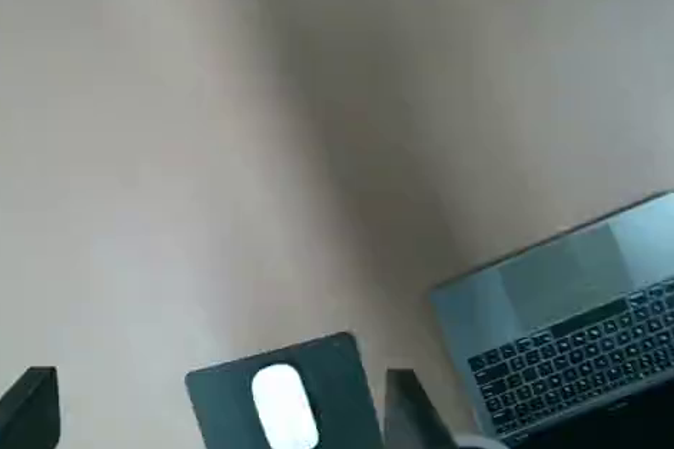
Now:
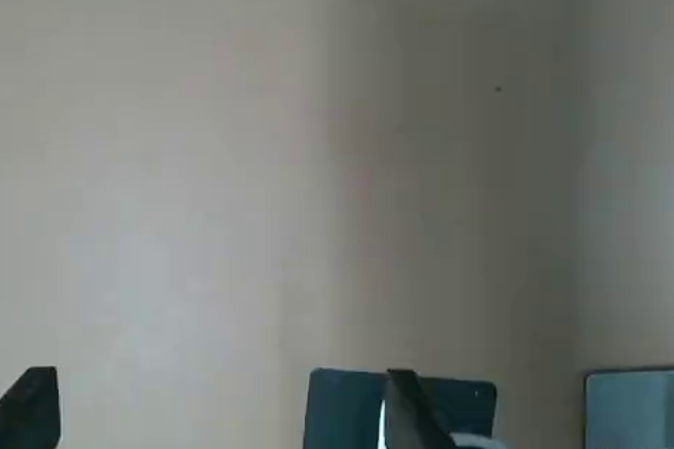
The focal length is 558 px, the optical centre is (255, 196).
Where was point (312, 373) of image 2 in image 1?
[187, 376]
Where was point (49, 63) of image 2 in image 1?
out of view
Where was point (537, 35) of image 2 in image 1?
[260, 10]
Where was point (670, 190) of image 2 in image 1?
[436, 102]
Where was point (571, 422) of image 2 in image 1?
[432, 340]
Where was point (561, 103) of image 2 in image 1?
[306, 62]
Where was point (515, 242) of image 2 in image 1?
[316, 199]
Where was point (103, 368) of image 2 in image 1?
hidden
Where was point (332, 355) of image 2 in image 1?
[196, 355]
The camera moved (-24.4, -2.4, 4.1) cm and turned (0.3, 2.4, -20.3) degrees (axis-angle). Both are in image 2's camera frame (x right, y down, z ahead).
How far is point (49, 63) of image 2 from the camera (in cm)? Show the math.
Match in image 1: out of view, so can't triangulate
Depth by eye ~ 58.9 cm
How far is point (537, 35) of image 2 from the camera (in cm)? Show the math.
Match in image 1: (260, 10)
Lens distortion: small
Without the rotation = (260, 10) rotated by (-0.3, -2.4, 20.3) degrees = (301, 23)
Disparity in x = 301 - 537 = -236 px
Pixels from centre = 301 - 255 = 46 px
Depth = (focal length * move right - pixels from centre * move ahead) / disparity = (558 * (-24.4) - 46 * 4.1) / (-236) = (-13615.2 - 188.6) / (-236) = -13803.8 / (-236) = 58.5 cm
